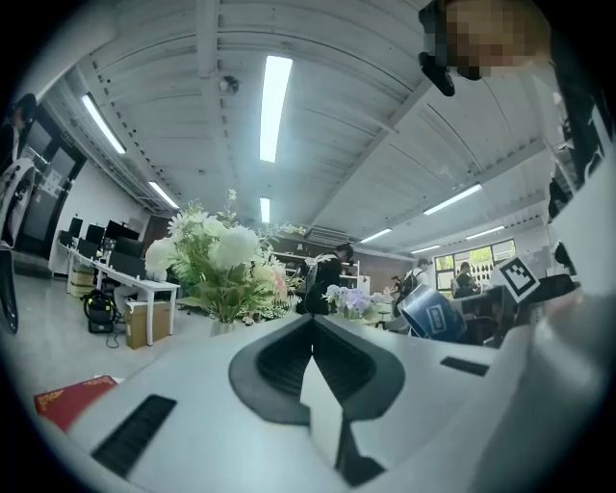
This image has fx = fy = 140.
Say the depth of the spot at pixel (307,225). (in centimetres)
424.2 centimetres
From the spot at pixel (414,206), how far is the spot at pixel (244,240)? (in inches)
147.3 inches
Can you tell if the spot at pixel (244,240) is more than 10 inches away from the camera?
nope
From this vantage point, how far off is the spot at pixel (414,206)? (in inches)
112.6 inches
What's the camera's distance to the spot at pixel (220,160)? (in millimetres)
1871 millimetres
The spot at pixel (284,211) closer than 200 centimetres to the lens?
nope
